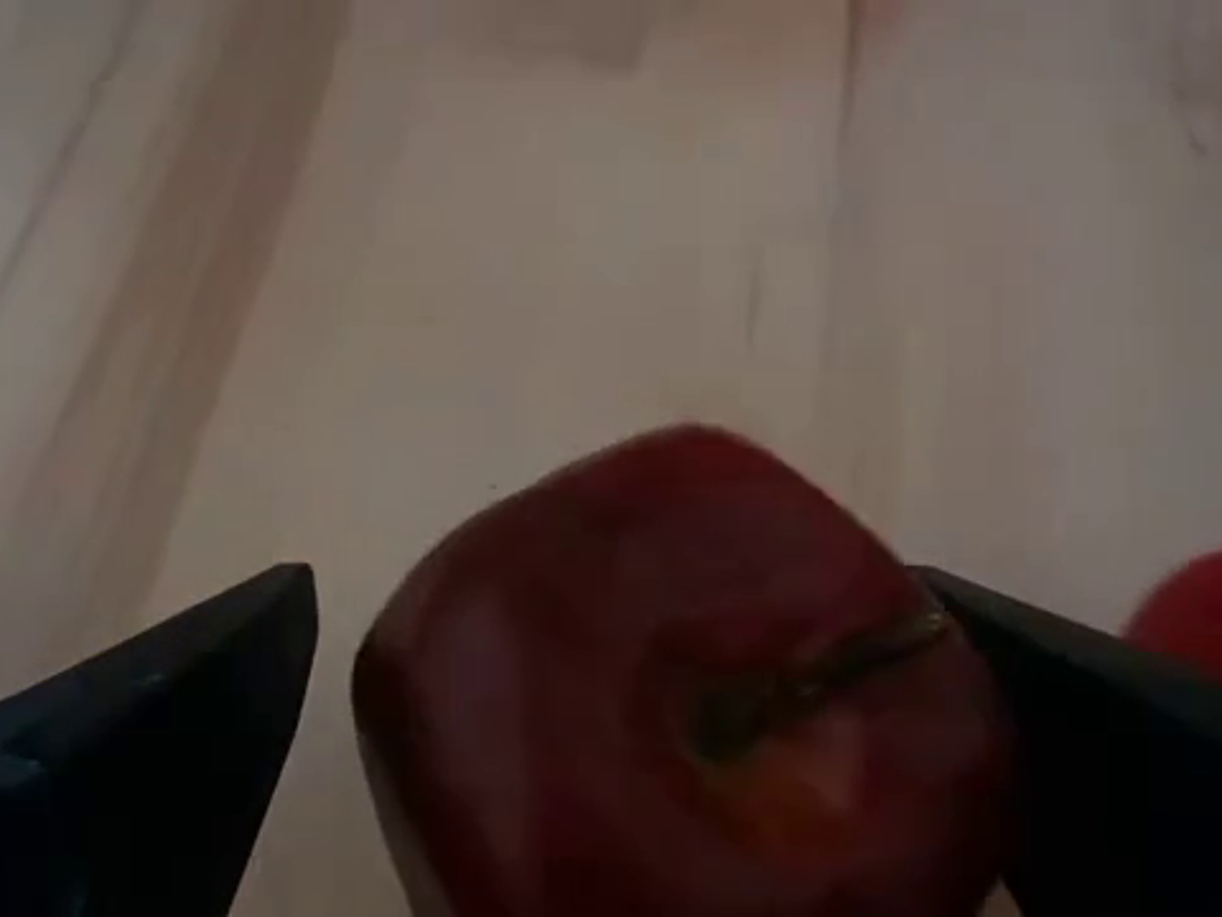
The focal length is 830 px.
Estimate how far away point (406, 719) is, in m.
0.074
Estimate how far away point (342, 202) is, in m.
0.165
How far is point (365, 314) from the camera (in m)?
0.157
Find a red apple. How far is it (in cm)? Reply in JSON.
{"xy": [681, 717], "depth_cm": 7.0}
